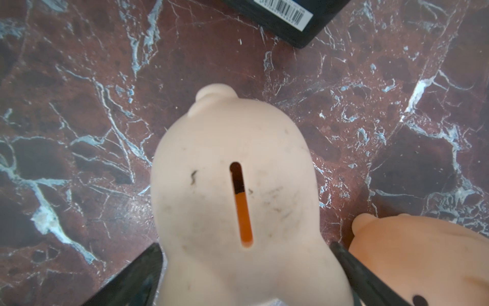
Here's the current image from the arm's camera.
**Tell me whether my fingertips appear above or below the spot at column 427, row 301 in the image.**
Above.

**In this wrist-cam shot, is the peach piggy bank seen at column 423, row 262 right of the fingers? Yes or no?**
Yes.

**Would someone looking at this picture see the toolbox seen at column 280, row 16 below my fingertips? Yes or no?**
No.

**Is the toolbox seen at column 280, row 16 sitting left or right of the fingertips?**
Right.

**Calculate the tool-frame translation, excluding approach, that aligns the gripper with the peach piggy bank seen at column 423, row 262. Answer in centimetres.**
11.7 centimetres right, 2.2 centimetres down.

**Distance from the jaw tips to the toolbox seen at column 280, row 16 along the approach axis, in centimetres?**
9.3 centimetres.

